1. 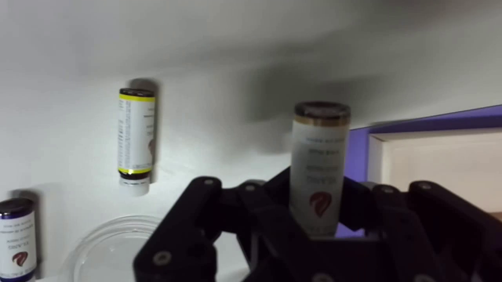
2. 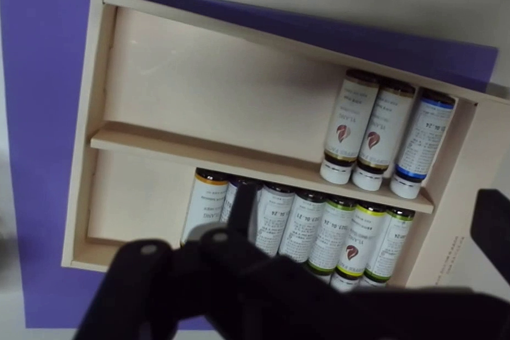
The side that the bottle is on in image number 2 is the right.
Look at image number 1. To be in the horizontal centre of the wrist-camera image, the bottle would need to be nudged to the right.
